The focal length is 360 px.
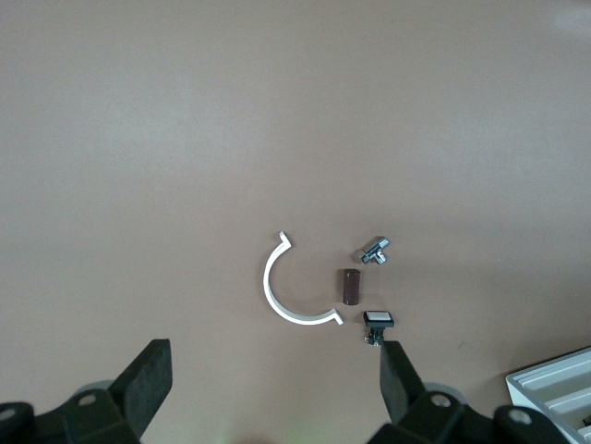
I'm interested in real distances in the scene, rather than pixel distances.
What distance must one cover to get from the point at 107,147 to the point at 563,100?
801 millimetres

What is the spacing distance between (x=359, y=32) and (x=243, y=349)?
601 millimetres

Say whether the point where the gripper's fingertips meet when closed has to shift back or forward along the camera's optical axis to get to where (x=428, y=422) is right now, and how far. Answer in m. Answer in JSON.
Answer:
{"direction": "back", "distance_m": 0.067}

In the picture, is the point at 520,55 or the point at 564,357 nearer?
the point at 520,55

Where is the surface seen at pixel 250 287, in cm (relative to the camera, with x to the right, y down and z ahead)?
(-8.8, 11.3, 66.1)

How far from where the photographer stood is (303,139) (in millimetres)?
622

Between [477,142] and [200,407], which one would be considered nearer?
[477,142]

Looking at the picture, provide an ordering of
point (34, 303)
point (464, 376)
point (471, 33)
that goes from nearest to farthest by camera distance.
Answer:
point (471, 33), point (34, 303), point (464, 376)

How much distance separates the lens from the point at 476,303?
26.74 inches

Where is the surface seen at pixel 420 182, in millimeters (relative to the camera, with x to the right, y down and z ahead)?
(219, -77, 640)

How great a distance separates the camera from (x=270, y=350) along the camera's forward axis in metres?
0.682

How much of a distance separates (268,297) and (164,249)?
0.206 m

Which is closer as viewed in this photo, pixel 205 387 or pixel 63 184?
pixel 63 184

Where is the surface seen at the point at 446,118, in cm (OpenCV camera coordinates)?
(25.9, -18.7, 62.4)

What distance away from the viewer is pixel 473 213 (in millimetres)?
651

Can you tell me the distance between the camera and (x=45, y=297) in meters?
0.654

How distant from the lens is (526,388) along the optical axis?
67.4cm

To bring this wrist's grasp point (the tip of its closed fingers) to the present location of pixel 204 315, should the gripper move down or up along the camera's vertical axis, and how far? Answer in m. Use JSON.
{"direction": "down", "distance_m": 0.106}

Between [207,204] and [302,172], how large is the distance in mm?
178

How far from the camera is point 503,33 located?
60.4 cm

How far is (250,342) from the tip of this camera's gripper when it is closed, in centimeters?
54.4

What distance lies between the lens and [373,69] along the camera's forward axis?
60.8 centimetres

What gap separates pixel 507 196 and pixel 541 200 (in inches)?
2.57

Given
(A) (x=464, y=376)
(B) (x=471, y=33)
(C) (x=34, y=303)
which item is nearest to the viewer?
(B) (x=471, y=33)

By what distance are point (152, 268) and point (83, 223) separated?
0.475 ft

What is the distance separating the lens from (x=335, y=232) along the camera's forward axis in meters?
0.650

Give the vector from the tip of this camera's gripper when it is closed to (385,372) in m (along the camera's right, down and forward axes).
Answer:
(0.047, 0.000, -0.013)
